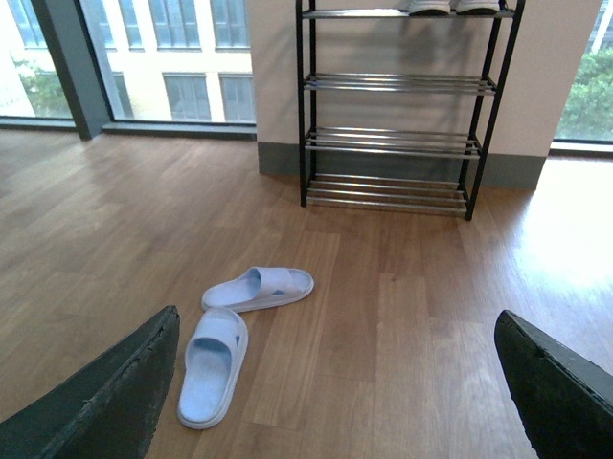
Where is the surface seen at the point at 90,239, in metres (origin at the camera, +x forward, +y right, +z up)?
(1.031, -0.589, -0.015)

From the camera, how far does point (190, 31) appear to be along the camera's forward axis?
1546mm

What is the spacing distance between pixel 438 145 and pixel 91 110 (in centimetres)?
145.4

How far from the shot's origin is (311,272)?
0.910 meters

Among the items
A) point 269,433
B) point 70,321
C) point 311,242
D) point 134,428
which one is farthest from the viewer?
point 311,242

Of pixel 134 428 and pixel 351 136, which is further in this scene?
pixel 351 136

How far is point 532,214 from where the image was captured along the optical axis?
3.701 feet

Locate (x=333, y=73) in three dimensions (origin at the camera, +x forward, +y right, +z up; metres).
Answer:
(1.126, 0.080, 0.478)

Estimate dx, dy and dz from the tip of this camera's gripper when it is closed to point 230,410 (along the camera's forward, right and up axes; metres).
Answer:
(0.524, -0.134, -0.269)

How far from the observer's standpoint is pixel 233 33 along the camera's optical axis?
5.041ft

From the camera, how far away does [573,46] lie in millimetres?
1003

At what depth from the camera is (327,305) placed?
81.9cm

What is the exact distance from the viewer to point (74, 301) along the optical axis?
2.761 feet

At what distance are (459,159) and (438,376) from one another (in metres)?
0.805

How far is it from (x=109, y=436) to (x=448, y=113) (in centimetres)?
126.2

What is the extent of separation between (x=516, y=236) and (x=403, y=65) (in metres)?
0.574

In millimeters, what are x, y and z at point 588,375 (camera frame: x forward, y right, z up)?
(73, 54, -27)

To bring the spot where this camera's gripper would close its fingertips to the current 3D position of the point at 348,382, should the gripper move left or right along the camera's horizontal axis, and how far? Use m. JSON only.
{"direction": "right", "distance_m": 0.064}

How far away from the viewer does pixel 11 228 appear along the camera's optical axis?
3.562ft

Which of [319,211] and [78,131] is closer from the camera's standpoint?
[319,211]

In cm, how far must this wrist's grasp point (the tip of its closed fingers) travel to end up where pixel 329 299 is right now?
74.3

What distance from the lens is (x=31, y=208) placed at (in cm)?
118.1

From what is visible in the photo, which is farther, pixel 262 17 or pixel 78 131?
pixel 78 131

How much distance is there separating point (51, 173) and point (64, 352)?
0.948m

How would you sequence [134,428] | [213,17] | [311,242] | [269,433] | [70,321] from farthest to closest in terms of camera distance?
[213,17] → [311,242] → [70,321] → [269,433] → [134,428]

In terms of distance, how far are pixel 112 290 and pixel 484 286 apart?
84.4 centimetres

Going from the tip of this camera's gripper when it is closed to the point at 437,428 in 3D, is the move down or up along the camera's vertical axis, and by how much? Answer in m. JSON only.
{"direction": "down", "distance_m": 0.284}
